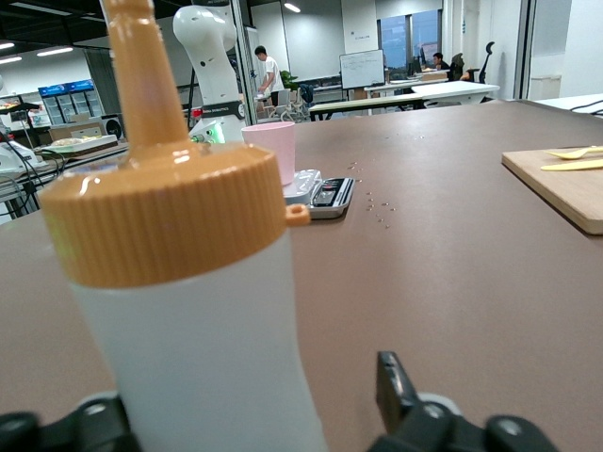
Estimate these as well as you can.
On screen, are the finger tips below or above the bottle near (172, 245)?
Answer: below
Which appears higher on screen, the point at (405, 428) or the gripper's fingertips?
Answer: the gripper's fingertips
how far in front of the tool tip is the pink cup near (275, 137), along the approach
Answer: 35.7 cm
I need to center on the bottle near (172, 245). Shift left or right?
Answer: left
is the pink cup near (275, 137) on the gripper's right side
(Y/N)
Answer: N
